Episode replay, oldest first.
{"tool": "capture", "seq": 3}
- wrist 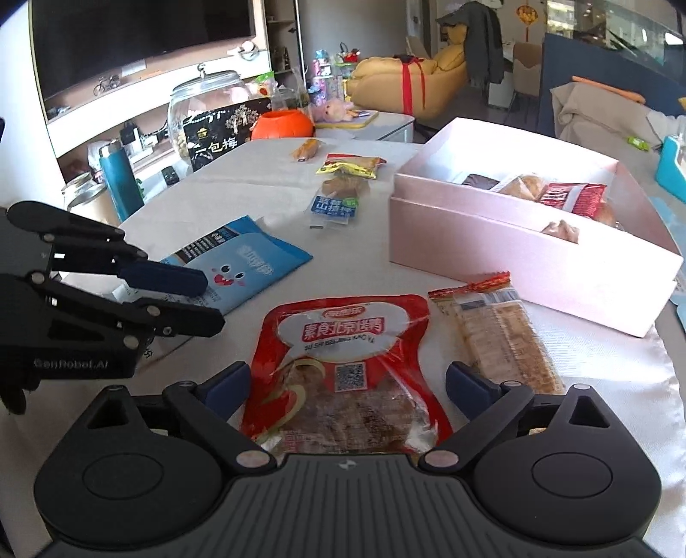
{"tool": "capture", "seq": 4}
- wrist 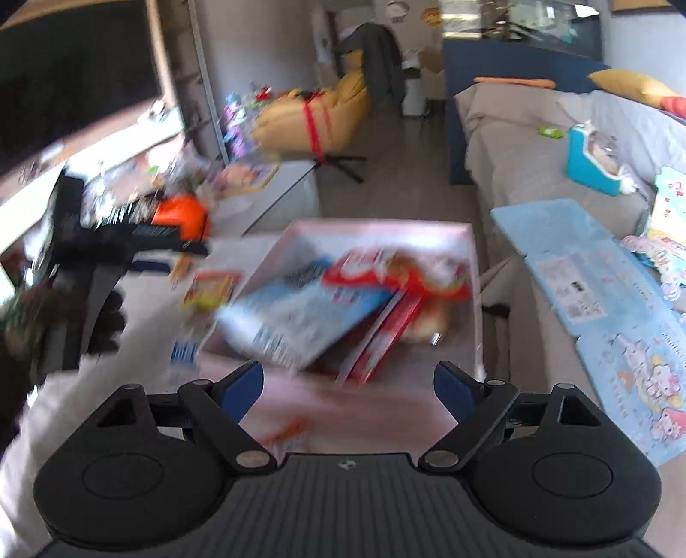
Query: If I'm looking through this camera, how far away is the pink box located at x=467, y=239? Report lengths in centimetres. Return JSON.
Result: {"value_cm": 28.4}
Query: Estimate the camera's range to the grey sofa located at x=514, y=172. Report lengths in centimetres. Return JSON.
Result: {"value_cm": 79.0}
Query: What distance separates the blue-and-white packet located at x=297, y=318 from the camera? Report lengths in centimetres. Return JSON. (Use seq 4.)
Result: {"value_cm": 23.1}
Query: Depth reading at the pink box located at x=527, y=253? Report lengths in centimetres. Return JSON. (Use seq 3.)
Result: {"value_cm": 16.6}
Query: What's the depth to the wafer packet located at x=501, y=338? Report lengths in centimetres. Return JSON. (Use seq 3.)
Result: {"value_cm": 14.3}
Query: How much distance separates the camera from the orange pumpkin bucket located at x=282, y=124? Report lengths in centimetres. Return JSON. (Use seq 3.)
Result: {"value_cm": 62.4}
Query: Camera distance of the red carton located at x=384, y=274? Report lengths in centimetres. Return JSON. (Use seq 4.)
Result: {"value_cm": 26.9}
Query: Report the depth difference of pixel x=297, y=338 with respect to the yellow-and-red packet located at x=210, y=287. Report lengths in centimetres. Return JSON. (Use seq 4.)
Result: {"value_cm": -14.9}
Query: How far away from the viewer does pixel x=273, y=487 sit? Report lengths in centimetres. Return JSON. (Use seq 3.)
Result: {"value_cm": 4.7}
